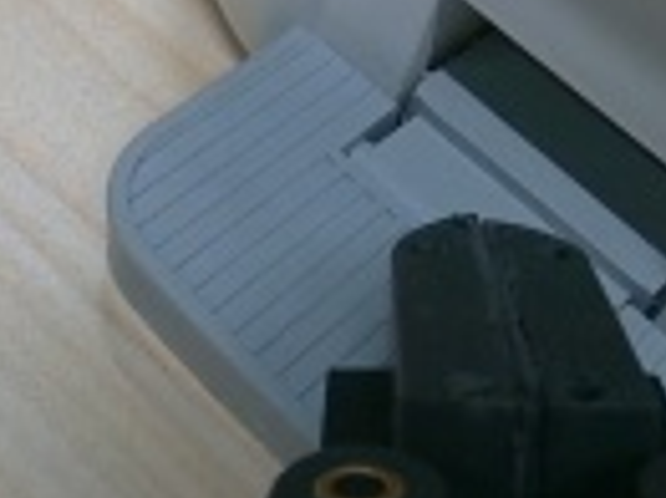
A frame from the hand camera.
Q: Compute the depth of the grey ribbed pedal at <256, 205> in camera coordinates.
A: 4.8 inches
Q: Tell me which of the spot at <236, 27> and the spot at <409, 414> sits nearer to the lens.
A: the spot at <409, 414>
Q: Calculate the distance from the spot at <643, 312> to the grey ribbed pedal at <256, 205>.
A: 1.7 inches
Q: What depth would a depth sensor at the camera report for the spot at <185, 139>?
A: 4.9 inches
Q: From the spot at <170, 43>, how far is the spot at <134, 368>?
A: 2.0 inches
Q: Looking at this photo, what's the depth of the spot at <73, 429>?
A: 4.5 inches
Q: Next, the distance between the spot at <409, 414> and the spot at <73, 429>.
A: 2.0 inches
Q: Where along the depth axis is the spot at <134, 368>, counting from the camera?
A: 4.7 inches
